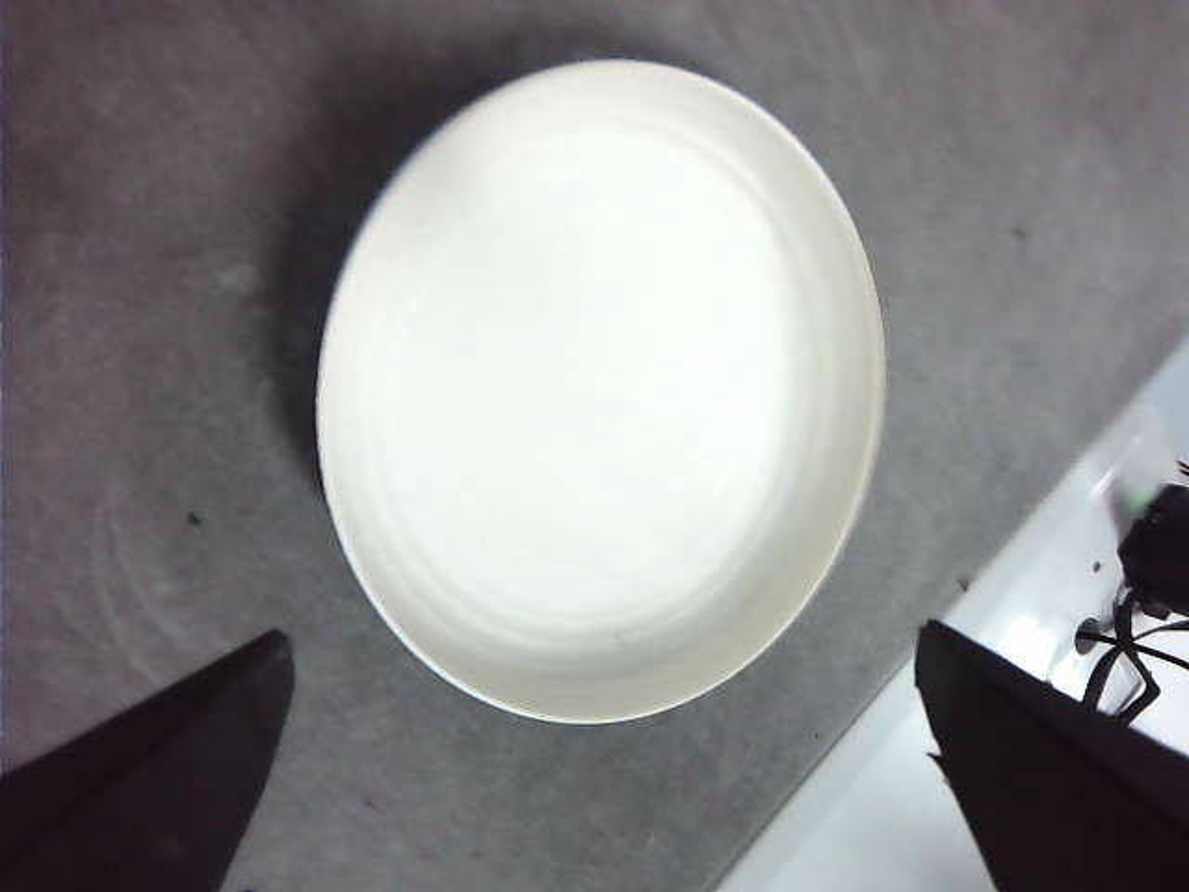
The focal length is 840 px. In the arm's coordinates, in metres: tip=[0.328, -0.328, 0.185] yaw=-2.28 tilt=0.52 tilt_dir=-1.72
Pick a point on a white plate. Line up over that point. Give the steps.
White plate: pixel (601, 383)
Going straight down, the gripper lands at: (394, 501)
Offset right in the image ≈ 0.071 m
Offset up in the image ≈ 0.036 m
Image right, in the arm's axes = (cos(yaw), sin(yaw)) = (cos(-2.28), sin(-2.28)) = (-0.651, -0.759)
Image up, in the arm's axes = (-sin(yaw), cos(yaw)) = (0.759, -0.651)
Move = offset right · image right + offset up · image up = 0.071 · (-0.651, -0.759) + 0.036 · (0.759, -0.651) = (-0.019, -0.077) m
Goal = tip + move = (0.328, -0.328) + (-0.019, -0.077) = (0.309, -0.405) m
Length of the move = √((-0.019)² + (-0.077)²) = 0.079 m
Lined up before the move (within 0.02 m)? 0.079 ≥ 0.02, so no
